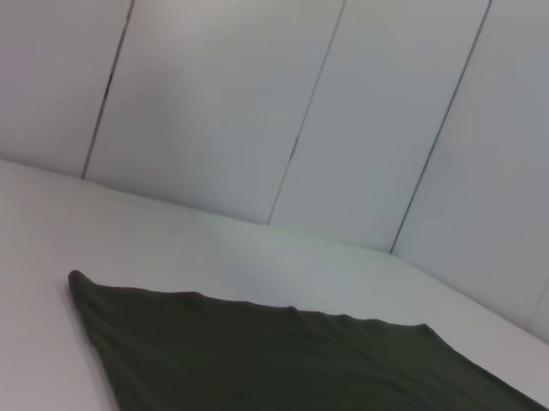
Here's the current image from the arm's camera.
What is the depth value of the spot at x=536, y=87?
A. 6158 mm
B. 1959 mm
C. 3473 mm
D. 1105 mm
D. 1105 mm
The spot at x=126, y=230 is less than 2000 mm from camera, true?
A. No
B. Yes
B. Yes
So how far is the spot at x=126, y=230 from the spot at x=242, y=168?
A. 193 mm
B. 1403 mm
C. 373 mm
D. 724 mm
C. 373 mm
